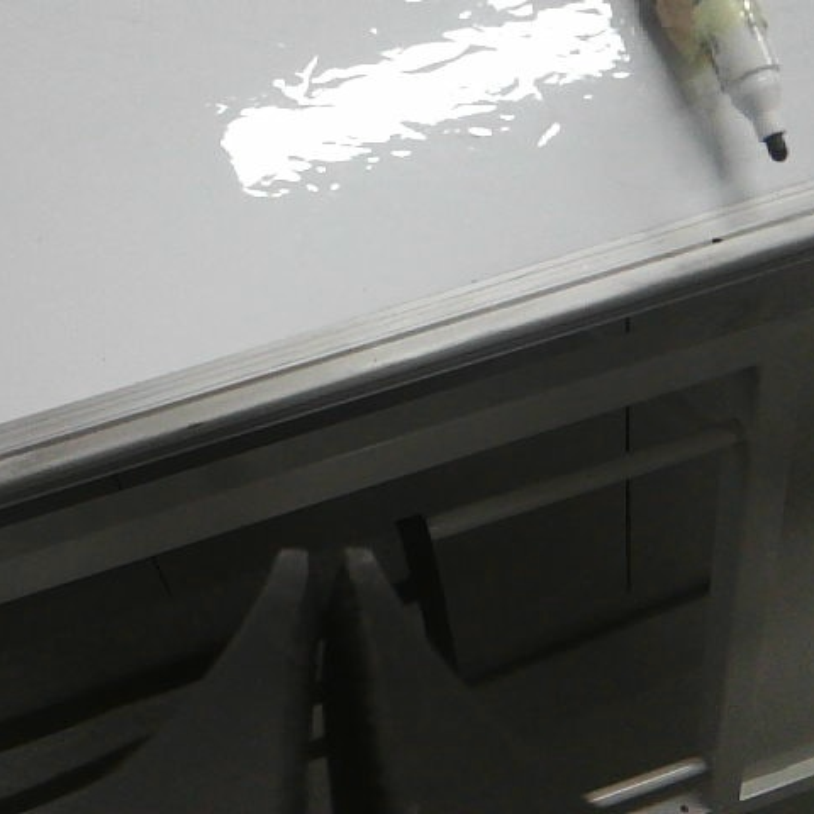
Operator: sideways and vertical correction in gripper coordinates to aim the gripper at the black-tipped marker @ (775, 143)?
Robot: right 135 mm, up 48 mm
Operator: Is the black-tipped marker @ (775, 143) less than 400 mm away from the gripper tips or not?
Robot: yes
